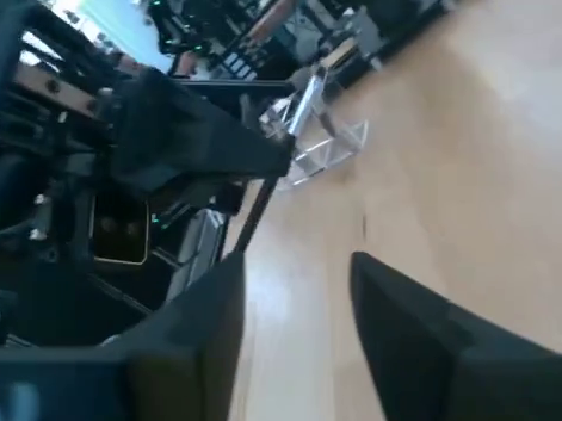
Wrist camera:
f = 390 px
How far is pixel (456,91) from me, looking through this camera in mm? roughly 367 millimeters
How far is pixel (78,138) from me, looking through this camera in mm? roughly 181 millimeters
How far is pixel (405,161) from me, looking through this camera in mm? roughly 361 millimeters
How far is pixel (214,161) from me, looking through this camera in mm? roughly 187 millimeters
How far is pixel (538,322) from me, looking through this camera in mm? roughly 206 millimeters
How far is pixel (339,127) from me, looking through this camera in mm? roughly 457 millimeters
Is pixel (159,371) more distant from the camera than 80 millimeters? no
